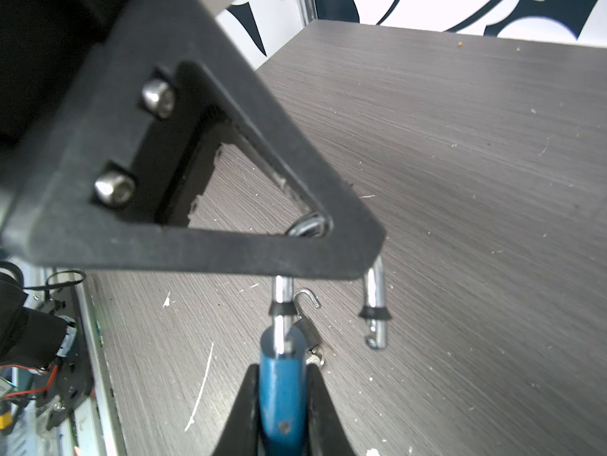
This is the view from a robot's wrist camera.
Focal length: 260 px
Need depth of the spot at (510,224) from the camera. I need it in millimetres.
272 mm

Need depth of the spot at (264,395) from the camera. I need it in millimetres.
68 mm

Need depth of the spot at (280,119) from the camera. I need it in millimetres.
64 mm

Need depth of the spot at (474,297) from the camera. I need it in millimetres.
245 mm

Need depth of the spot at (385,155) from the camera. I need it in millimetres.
362 mm

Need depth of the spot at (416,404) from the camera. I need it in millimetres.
215 mm

